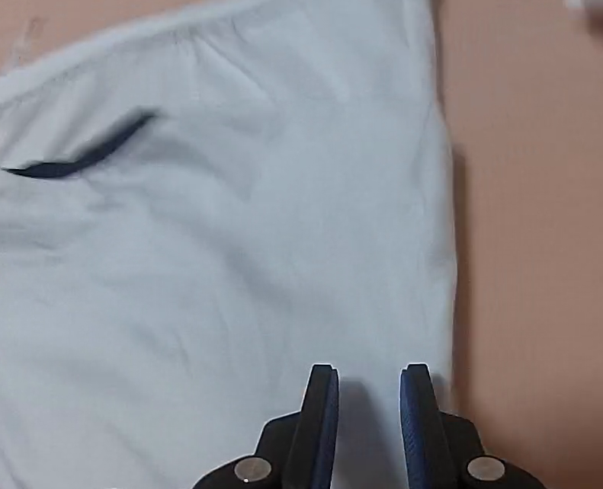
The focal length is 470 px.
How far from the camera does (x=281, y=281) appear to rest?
0.17m

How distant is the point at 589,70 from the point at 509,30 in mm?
44

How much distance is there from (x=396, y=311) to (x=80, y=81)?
25.2 cm

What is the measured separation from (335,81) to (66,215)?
15.1cm

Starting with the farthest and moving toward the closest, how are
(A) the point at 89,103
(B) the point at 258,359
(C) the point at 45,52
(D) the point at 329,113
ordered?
(C) the point at 45,52 > (A) the point at 89,103 > (D) the point at 329,113 > (B) the point at 258,359

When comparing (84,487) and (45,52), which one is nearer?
(84,487)

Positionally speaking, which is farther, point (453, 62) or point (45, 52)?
point (45, 52)

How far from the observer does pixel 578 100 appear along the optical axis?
0.17 metres

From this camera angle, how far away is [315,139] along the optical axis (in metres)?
0.19

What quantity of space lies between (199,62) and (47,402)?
0.18 m

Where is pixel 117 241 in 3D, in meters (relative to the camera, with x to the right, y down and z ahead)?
(-0.085, -0.002, 0.205)

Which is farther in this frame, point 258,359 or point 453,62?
point 453,62

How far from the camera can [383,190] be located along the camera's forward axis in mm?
166

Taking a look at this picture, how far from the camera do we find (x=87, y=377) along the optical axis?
18.4 centimetres

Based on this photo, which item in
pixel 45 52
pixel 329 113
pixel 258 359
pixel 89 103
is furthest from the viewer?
pixel 45 52

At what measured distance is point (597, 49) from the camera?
0.17m

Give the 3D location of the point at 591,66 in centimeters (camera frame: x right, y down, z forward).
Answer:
(12.9, -8.3, 17.3)

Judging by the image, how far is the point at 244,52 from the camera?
0.23m

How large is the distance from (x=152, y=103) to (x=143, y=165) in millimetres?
39

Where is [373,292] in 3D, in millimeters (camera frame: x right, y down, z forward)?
(24, 16, 153)

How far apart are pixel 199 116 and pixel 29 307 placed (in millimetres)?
131

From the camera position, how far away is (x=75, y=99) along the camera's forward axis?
0.861 ft

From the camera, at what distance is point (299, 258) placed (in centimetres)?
17.0
